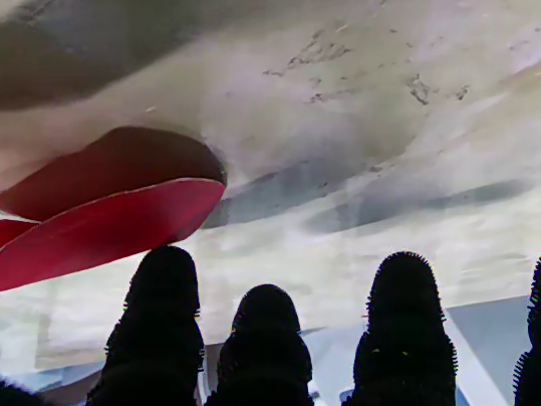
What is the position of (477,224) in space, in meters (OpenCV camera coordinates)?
(0.077, 0.008, 0.207)

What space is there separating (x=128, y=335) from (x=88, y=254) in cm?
3.1

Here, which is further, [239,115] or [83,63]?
[239,115]

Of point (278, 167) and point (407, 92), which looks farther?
point (278, 167)

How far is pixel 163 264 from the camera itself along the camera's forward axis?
157mm

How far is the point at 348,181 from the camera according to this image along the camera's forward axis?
162mm

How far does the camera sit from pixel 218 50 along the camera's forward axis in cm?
9.9

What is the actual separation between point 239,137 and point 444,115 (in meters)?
0.048

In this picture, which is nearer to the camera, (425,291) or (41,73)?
(41,73)

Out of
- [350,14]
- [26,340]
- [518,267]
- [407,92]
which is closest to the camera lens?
[350,14]

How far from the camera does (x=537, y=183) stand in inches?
6.76

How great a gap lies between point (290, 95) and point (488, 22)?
0.040 metres

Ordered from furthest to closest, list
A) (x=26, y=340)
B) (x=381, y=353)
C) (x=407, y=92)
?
(x=26, y=340), (x=381, y=353), (x=407, y=92)

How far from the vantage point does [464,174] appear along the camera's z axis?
0.161 m

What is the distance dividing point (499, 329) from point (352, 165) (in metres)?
0.317

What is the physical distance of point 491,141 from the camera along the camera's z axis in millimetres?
142

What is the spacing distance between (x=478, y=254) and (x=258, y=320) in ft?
0.453

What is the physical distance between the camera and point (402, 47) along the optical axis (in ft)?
0.332

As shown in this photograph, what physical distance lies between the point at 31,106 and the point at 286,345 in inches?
3.32

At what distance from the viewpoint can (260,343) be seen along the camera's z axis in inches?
5.65

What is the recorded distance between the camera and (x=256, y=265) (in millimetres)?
249

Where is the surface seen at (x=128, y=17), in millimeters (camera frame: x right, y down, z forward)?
(-24, -31, 89)

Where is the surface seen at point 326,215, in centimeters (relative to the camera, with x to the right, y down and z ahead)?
(1.9, 0.4, 18.8)
